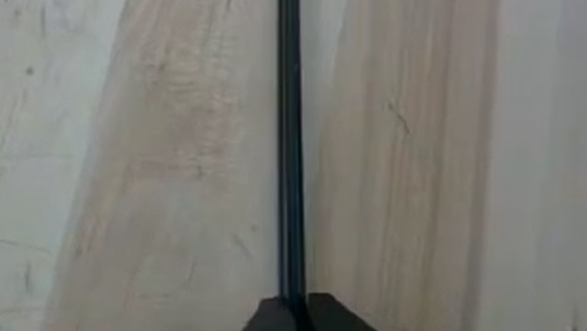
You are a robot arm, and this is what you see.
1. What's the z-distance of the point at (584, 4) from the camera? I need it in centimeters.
About 12.9 cm
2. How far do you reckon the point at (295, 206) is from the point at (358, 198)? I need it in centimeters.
About 1.2 cm
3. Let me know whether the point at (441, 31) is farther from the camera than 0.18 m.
No
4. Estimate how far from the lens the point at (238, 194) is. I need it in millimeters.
About 111 mm
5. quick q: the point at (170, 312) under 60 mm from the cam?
No
